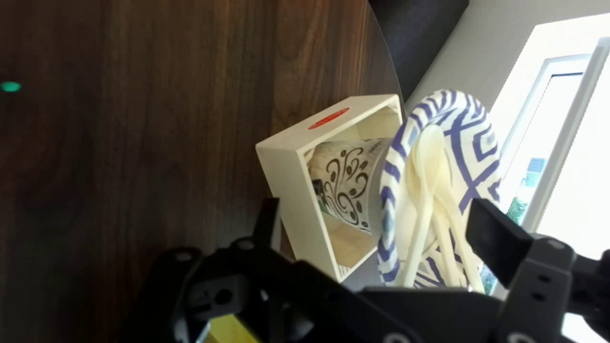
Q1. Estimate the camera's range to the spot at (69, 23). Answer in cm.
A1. About 21.8 cm

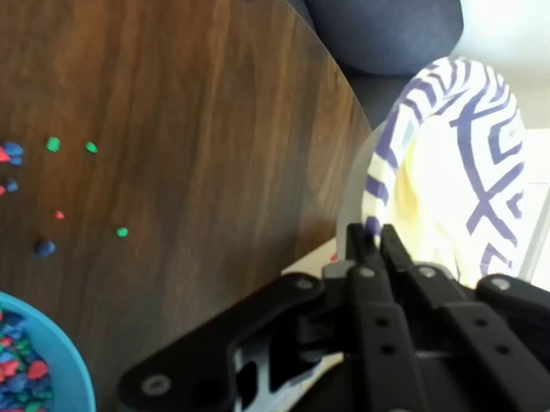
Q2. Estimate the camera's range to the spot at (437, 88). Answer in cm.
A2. About 17.4 cm

